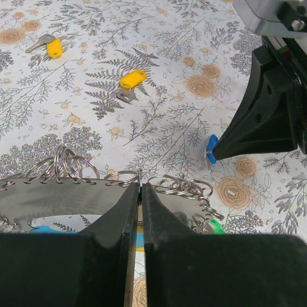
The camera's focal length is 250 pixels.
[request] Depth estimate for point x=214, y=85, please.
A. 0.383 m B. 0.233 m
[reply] A. 0.383 m
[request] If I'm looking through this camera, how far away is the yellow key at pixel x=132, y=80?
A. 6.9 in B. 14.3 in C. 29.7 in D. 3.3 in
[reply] B. 14.3 in
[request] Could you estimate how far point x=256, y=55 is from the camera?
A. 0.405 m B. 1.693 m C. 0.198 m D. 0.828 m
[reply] C. 0.198 m
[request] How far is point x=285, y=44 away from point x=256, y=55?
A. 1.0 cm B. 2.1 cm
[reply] B. 2.1 cm
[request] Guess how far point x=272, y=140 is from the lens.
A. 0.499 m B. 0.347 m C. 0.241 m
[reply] C. 0.241 m
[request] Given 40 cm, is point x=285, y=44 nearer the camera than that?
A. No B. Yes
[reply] B. Yes
